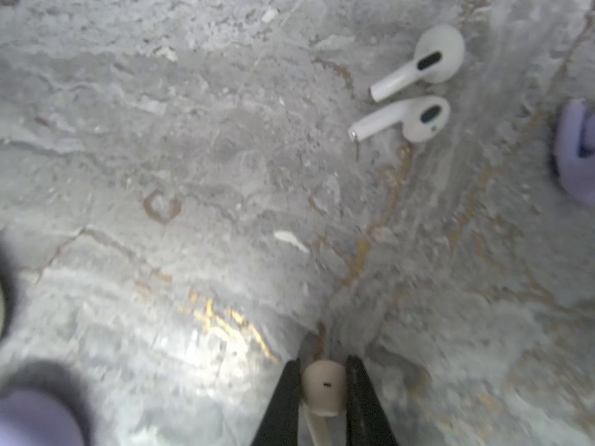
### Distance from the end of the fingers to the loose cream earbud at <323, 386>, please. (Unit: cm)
1.6 centimetres.

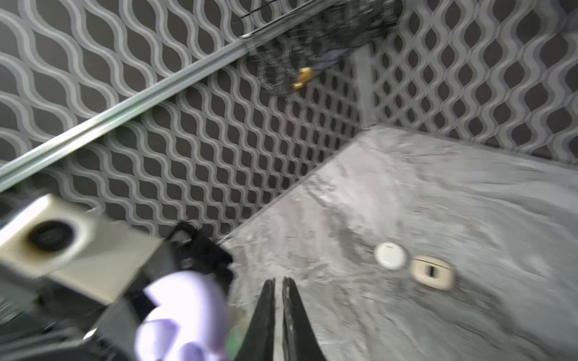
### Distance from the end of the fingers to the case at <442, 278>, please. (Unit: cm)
36.2 centimetres.

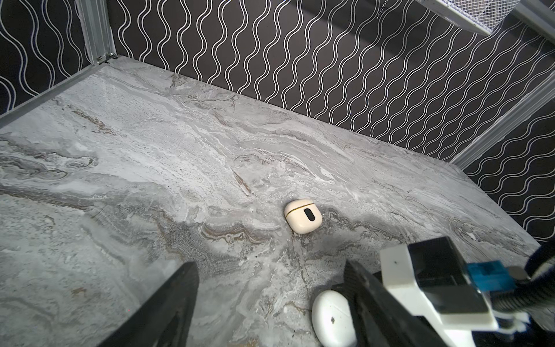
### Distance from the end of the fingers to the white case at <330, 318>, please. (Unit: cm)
15.3 centimetres.

